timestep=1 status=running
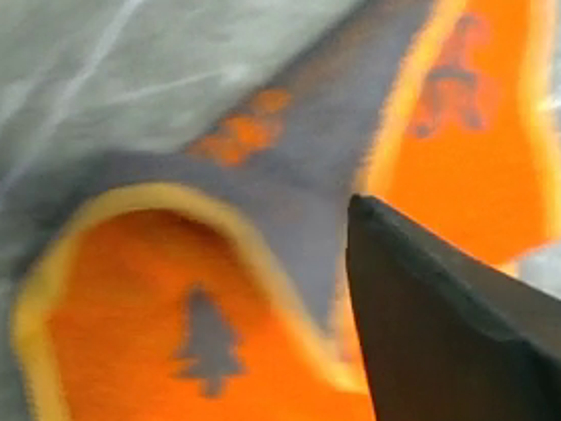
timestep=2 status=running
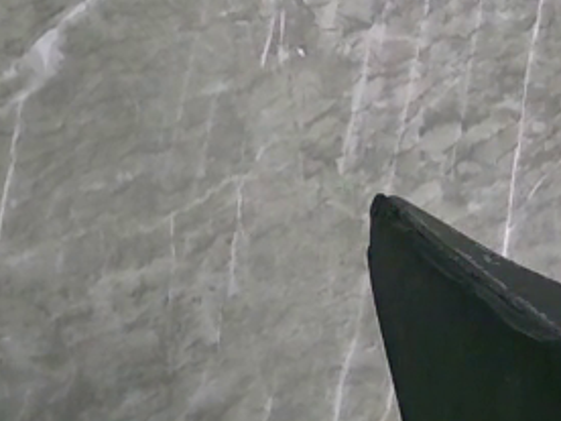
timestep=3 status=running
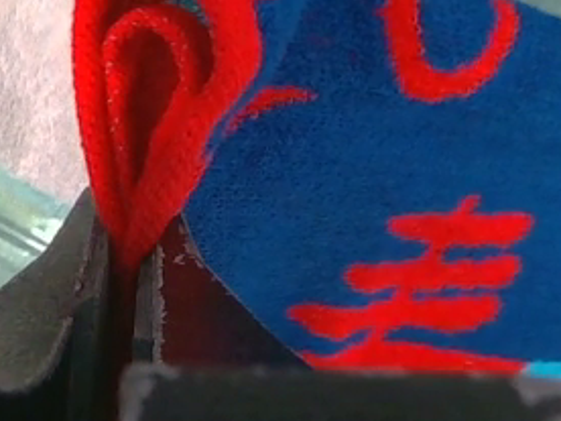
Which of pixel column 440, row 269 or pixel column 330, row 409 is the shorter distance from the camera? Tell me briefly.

The closer one is pixel column 330, row 409.

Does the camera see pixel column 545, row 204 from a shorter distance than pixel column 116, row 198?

No.

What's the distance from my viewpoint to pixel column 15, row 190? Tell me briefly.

0.298 m from the camera.

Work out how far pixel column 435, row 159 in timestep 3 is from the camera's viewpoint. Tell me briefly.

Pixel column 435, row 159 in timestep 3 sits about 0.188 m away.

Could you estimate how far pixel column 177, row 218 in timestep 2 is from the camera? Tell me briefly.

I'd say 0.341 m.

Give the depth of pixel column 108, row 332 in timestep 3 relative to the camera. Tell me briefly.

0.088 m.

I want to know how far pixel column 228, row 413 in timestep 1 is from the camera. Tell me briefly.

It's 0.266 m away.

